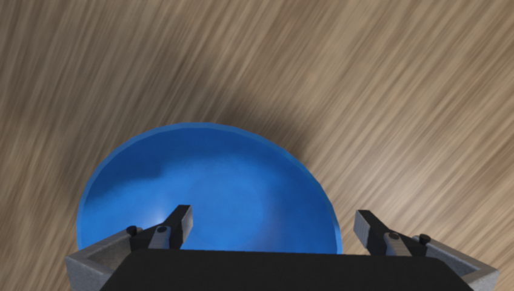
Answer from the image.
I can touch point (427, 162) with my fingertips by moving twelve centimetres right, two centimetres up and four centimetres forward.
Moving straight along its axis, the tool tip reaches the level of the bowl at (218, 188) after five centimetres.
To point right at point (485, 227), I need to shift eighteen centimetres right and three centimetres down.
